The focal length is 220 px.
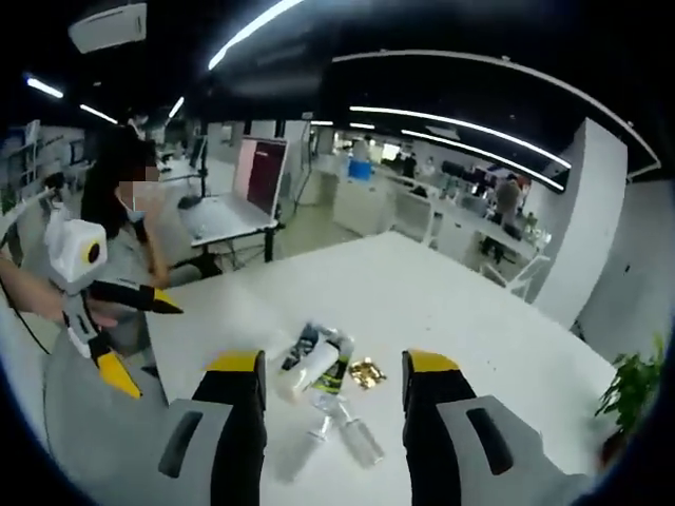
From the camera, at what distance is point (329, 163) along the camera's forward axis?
334.9 centimetres

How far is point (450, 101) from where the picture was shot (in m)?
2.98

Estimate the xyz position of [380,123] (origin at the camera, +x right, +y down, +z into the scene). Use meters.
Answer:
(1.124, -3.185, 4.703)

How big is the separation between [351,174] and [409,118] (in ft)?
9.79

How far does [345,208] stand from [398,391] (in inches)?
111.35

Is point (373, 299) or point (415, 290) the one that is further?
point (415, 290)

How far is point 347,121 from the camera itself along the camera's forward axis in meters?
4.88

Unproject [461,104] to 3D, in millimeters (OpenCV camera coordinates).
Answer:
(2329, -2739, 2910)

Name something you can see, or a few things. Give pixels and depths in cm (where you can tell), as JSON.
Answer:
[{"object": "white bottle", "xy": [306, 367], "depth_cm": 34.7}, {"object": "seated person", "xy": [116, 232]}]

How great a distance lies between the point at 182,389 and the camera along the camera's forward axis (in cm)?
26.9

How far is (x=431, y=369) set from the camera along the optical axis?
0.08 meters

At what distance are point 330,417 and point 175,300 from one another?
0.45 m

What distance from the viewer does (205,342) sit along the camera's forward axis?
0.38m

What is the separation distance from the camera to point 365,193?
8.994 feet

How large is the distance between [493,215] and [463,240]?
2017 mm

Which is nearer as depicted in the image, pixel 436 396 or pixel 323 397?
pixel 436 396

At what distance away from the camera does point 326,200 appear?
12.412ft

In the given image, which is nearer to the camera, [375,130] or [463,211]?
[463,211]
